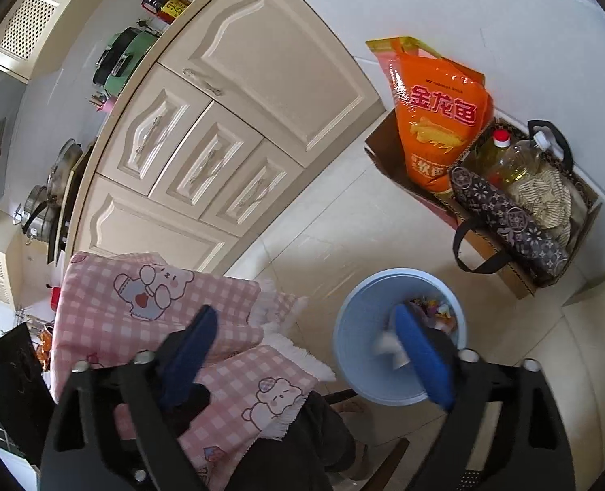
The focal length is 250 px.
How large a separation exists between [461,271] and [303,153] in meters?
0.66

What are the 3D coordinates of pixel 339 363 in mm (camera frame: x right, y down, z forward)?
(66, 217, 421)

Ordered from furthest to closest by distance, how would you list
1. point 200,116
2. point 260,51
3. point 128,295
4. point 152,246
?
point 152,246 > point 200,116 > point 260,51 > point 128,295

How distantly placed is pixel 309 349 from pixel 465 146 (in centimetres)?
73.7

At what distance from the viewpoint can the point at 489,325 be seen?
18.51 inches

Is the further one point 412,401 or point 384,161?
point 384,161

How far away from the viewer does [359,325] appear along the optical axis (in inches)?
19.74

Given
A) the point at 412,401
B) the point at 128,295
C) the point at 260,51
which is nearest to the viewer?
the point at 128,295

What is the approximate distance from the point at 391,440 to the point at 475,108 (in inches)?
32.82

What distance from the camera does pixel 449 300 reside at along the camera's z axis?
0.34 meters

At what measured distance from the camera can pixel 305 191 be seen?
101.8cm

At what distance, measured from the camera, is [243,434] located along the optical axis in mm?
200

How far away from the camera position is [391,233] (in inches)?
28.80

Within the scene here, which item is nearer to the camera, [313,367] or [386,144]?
[313,367]

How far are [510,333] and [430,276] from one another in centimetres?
34.3

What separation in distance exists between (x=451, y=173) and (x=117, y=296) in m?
0.55

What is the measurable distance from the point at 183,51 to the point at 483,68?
2.302 ft

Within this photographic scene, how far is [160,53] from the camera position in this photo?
438mm

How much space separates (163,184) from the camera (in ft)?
2.41

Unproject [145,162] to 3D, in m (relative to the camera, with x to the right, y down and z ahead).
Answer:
(-0.500, -0.259, 0.653)

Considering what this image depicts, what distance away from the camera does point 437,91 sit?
14.96 inches

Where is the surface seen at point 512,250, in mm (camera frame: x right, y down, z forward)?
(333, 12, 294)

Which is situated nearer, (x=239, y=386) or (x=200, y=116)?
(x=239, y=386)
